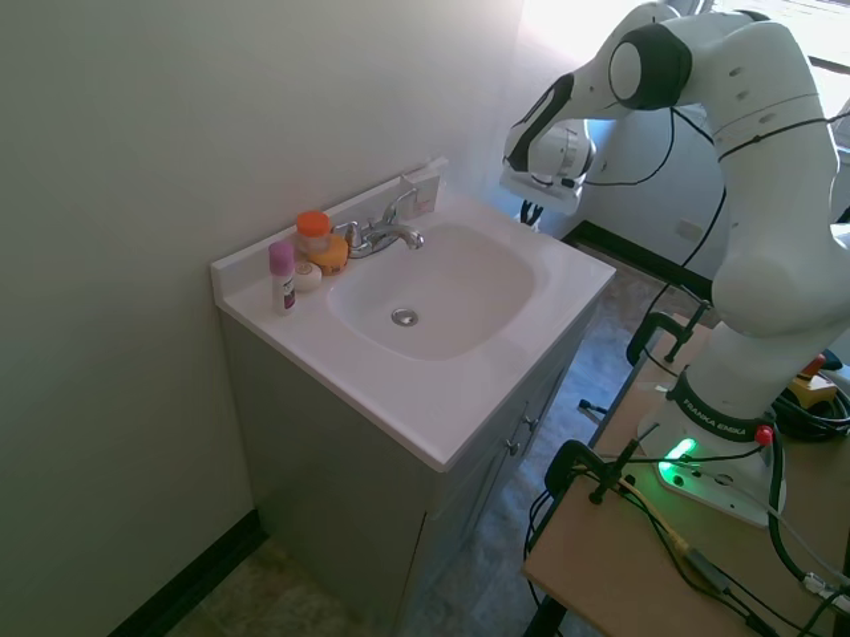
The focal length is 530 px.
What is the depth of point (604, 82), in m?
0.834
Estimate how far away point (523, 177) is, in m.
1.233
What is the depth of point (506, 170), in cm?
123.9
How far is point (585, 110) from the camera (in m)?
0.890
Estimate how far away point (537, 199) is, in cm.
124.9
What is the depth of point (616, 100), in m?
0.845
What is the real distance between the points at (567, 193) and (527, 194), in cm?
9.6
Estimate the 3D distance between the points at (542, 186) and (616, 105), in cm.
37.2
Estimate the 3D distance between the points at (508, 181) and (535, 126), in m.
0.287
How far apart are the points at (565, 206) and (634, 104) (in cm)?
38.4
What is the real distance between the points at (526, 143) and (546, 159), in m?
0.061
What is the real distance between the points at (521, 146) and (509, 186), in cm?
24.0
